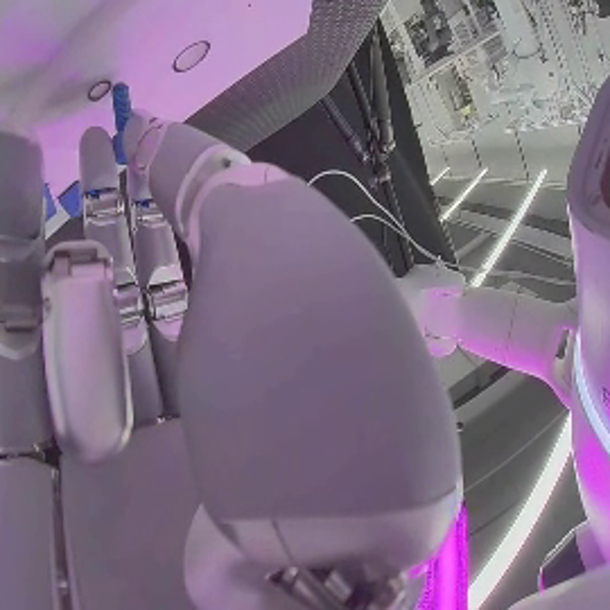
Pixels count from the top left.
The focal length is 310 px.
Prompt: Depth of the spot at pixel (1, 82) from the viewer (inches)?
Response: approximately 2.0in

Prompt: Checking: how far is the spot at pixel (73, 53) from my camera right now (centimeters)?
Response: approximately 6.6cm

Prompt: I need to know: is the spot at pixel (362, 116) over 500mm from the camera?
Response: yes

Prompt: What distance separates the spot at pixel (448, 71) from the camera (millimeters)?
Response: approximately 2598mm

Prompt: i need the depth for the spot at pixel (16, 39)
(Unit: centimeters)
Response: approximately 4.2cm

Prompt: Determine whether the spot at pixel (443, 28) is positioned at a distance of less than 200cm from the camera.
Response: no

